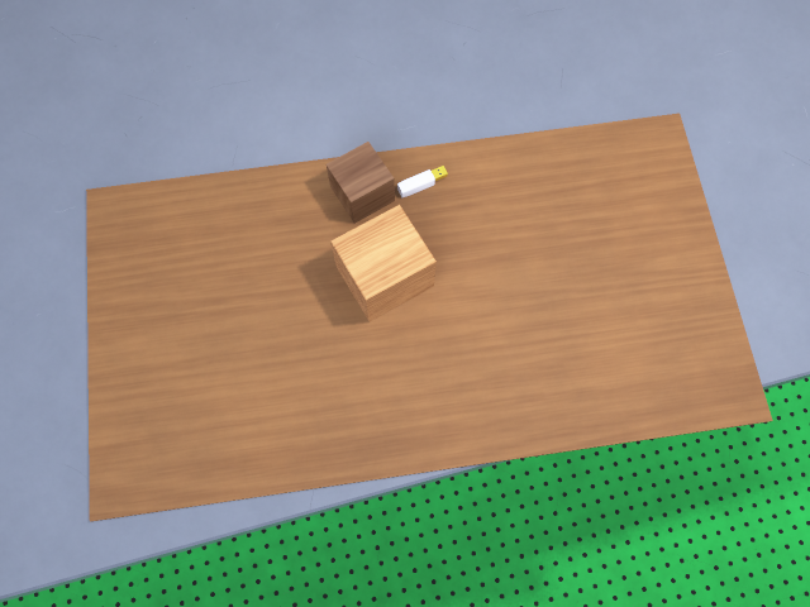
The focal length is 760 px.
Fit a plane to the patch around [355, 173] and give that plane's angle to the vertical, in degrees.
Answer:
90
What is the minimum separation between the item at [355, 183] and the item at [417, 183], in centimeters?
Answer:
0.6
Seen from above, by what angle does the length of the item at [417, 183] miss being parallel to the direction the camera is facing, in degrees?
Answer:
66
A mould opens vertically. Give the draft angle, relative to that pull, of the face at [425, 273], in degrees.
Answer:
1
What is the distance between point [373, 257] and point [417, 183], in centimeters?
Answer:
9.5
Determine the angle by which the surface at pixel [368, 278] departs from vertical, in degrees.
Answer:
90
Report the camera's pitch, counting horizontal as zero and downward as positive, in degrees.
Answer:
71
